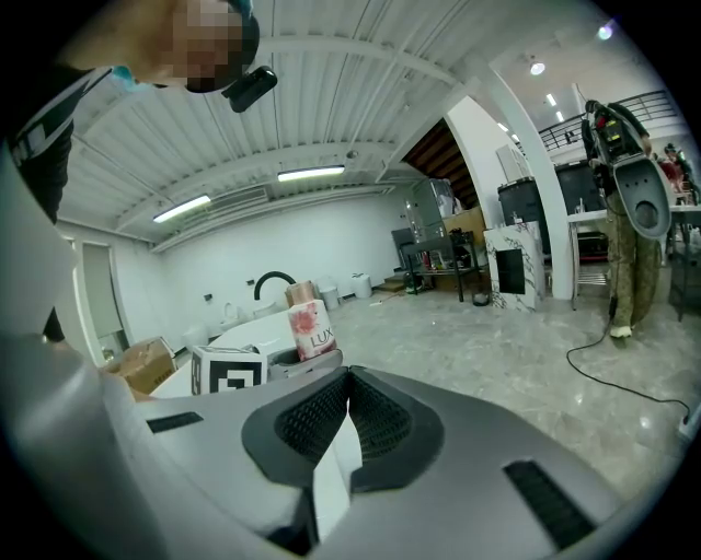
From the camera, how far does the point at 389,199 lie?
4.289 meters

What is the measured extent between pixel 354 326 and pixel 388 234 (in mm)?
2998

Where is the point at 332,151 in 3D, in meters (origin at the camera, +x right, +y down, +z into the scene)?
(-0.320, -2.173, 2.269)

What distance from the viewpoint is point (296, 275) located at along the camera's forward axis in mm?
3667

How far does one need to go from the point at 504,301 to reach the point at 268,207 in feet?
13.507

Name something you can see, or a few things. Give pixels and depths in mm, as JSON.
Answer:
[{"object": "bottle", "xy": [310, 326], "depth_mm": 223}]

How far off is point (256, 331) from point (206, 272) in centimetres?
332.3

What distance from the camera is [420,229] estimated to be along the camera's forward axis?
177.16 inches

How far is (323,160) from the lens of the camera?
264.2 centimetres

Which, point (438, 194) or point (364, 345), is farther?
point (438, 194)

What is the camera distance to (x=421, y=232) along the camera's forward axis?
4.518 meters

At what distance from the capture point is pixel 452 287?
246.6 cm

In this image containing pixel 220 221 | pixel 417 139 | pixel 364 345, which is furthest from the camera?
pixel 220 221

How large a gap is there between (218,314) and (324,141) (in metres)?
4.089

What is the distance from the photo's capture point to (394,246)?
14.394ft

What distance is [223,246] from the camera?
3.135m

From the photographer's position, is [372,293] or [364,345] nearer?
[364,345]

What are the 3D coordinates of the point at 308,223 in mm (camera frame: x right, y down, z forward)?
(-1025, -1428, 3689)
